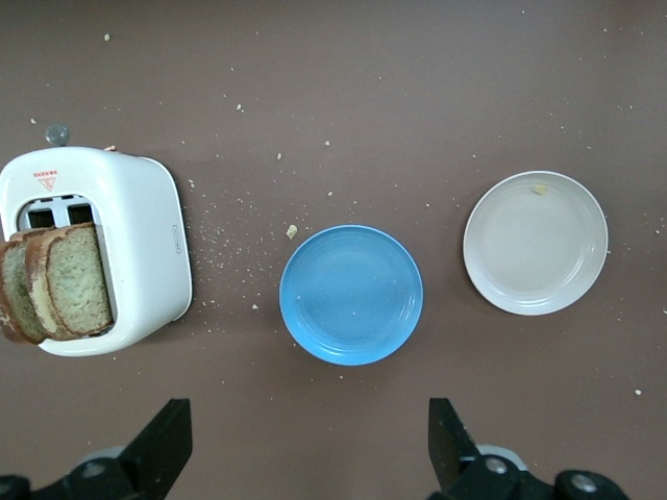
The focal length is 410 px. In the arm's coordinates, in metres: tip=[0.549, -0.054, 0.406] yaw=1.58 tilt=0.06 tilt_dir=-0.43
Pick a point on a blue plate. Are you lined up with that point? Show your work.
Blue plate: at (350, 285)
Going straight down, the gripper lands at: (337, 258)
Offset right in the image ≈ 0.018 m
Offset up in the image ≈ -0.041 m
Image right, in the arm's axes = (cos(yaw), sin(yaw)) = (cos(1.58), sin(1.58)) = (-0.009, 1.000)
Image up, in the arm's axes = (-sin(yaw), cos(yaw)) = (-1.000, -0.009)
Move = offset right × image right + offset up × image up = 0.018 × (-0.009, 1.000) + (-0.041) × (-1.000, -0.009) = (0.041, 0.018) m
Goal = tip + move = (0.549, -0.054) + (0.041, 0.018) = (0.590, -0.036) m
Length of the move = √(0.041² + 0.018²) = 0.045 m
Lined up (within 0.02 m)? 0.045 ≥ 0.02, so no
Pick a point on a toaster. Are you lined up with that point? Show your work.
Toaster: at (56, 186)
Going straight down, the gripper lands at: (337, 258)
Offset right in the image ≈ -0.279 m
Offset up in the image ≈ 0.101 m
Image right, in the arm's axes = (cos(yaw), sin(yaw)) = (cos(1.58), sin(1.58)) = (-0.009, 1.000)
Image up, in the arm's axes = (-sin(yaw), cos(yaw)) = (-1.000, -0.009)
Move = offset right × image right + offset up × image up = -0.279 × (-0.009, 1.000) + 0.101 × (-1.000, -0.009) = (-0.098, -0.280) m
Goal = tip + move = (0.549, -0.054) + (-0.098, -0.280) = (0.451, -0.334) m
Length of the move = √((-0.098)² + (-0.280)²) = 0.297 m
Lined up (within 0.02 m)? 0.297 ≥ 0.02, so no
